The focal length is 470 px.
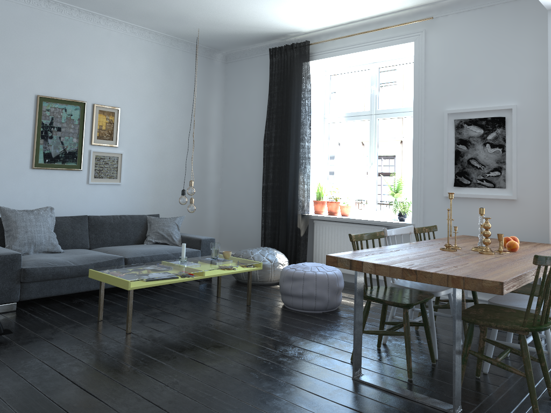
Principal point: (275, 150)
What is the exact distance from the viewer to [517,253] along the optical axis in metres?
3.34

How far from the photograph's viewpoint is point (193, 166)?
22.4ft

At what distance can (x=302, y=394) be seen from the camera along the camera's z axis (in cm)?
257

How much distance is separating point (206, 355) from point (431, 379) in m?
1.41

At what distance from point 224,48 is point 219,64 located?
0.37 metres

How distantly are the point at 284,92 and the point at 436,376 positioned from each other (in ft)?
13.5

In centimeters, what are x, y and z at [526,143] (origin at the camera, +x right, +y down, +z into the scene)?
(233, -6, 440)

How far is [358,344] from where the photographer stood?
2.83 m

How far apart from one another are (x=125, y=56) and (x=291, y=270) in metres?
3.52

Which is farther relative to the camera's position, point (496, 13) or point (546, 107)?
point (496, 13)

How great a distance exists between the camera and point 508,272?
8.15 ft

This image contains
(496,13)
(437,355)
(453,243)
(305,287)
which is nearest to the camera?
(437,355)

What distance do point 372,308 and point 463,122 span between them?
2.06 metres

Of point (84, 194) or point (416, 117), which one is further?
point (84, 194)

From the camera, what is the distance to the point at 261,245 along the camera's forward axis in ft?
20.9

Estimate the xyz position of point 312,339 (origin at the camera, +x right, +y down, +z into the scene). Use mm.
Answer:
(276, 1402, 3503)

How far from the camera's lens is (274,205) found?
6.24 m

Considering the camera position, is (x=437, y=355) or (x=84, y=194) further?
(x=84, y=194)

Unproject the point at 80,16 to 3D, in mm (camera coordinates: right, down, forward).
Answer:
(-2302, -1583, 5609)

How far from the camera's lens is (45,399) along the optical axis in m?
2.42

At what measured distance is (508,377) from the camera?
9.56ft

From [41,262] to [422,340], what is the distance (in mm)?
3262

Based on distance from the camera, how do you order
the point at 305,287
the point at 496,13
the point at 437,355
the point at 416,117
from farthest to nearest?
1. the point at 416,117
2. the point at 496,13
3. the point at 305,287
4. the point at 437,355
